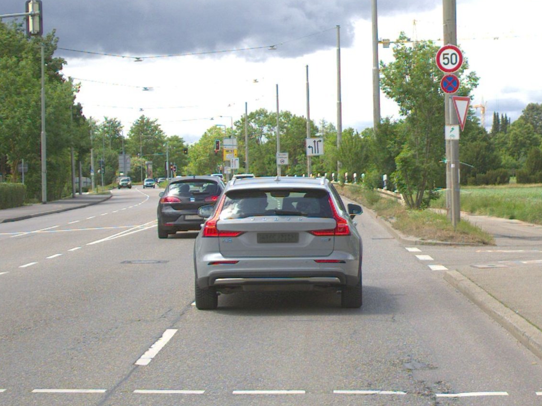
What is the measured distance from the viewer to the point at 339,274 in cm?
1672

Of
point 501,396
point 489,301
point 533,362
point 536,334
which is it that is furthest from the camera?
point 489,301

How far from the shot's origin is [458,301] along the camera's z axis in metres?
19.8

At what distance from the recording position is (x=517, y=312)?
55.3 ft

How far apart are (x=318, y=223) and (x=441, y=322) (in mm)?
1695

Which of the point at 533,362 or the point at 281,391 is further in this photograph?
the point at 533,362

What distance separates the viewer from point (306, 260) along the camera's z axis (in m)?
16.8

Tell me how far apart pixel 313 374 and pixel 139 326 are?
14.7 feet

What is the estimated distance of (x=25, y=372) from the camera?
12828 millimetres

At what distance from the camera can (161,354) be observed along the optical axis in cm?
1424

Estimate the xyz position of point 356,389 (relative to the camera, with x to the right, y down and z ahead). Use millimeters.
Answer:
(625, 1350, 11936)

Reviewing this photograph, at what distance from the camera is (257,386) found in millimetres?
12010

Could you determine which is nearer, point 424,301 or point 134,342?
point 134,342

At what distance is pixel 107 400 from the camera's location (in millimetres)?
11302

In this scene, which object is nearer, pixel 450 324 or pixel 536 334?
pixel 536 334

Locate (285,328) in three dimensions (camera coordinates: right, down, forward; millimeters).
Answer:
(150, 1262, 16475)

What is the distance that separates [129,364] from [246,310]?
5512 mm

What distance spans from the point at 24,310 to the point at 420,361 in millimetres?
6531

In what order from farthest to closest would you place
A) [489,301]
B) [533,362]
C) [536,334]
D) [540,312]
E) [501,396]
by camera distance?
[489,301] > [540,312] > [536,334] > [533,362] > [501,396]

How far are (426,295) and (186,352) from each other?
6.96 meters

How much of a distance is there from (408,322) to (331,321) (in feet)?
2.72

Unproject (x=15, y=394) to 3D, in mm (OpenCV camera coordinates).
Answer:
(-1798, 1339, 11587)

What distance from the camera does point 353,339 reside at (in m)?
15.3
